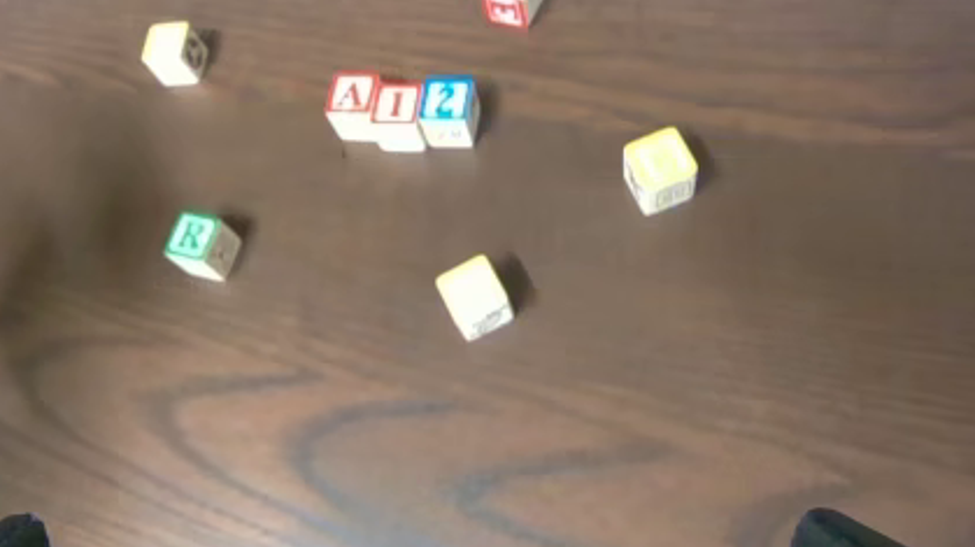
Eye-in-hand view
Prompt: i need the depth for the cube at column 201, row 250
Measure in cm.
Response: 45.3 cm.

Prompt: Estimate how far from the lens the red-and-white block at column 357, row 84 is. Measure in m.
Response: 0.468 m.

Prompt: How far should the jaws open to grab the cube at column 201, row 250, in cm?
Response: 3.9 cm.

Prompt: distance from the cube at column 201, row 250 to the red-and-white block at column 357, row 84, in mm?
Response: 139 mm.

